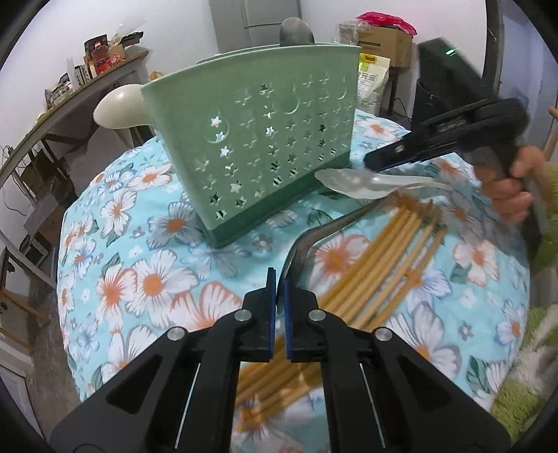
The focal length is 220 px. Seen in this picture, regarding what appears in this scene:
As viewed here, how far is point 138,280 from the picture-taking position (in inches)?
5.57

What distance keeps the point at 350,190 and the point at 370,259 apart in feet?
0.251

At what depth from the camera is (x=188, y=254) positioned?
165mm

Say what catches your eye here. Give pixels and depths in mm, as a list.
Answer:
- translucent white plastic spoon (352, 179): 210 mm

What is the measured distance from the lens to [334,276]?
150 millimetres

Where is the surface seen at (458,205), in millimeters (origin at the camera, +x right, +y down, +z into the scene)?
(202, -18, 180)

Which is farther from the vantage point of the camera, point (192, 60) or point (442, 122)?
point (192, 60)

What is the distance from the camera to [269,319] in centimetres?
8.2

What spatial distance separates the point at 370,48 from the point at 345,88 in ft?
4.691

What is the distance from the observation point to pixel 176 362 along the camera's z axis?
0.053 metres

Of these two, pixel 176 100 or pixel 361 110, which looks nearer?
pixel 176 100

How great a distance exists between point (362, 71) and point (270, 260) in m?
1.454

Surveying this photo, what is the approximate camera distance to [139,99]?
112mm

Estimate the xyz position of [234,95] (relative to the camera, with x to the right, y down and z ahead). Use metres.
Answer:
(-0.027, -0.075, 0.110)

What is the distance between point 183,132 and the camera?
10.5 cm

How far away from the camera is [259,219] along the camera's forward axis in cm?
18.9

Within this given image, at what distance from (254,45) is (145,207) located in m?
1.825

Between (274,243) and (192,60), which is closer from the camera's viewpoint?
(274,243)
